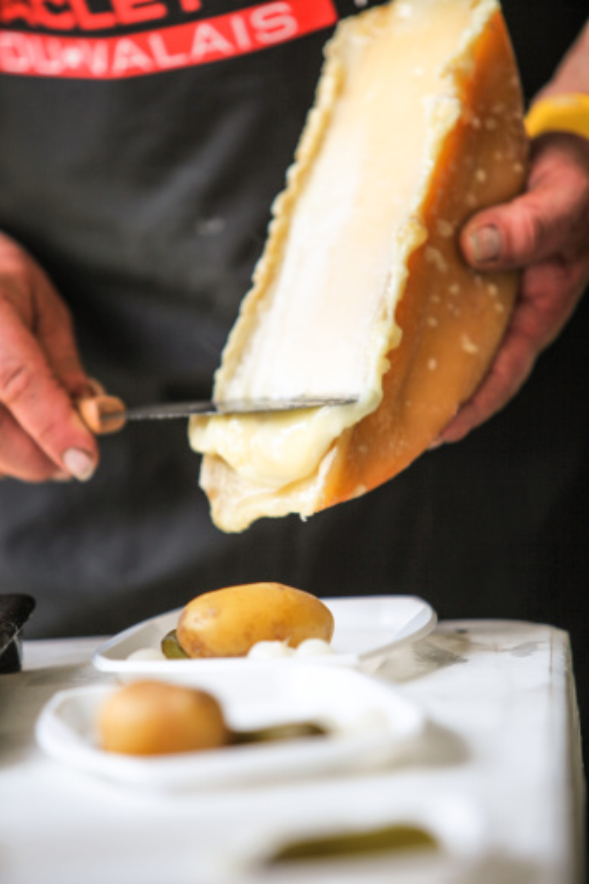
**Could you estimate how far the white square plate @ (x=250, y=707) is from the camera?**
Approximately 0.672 m

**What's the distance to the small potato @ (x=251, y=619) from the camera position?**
Approximately 0.759 m

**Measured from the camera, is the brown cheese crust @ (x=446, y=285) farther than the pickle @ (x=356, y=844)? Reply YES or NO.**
YES

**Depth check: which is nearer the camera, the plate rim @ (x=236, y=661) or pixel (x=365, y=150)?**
The plate rim @ (x=236, y=661)

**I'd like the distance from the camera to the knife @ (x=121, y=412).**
Approximately 0.930 m

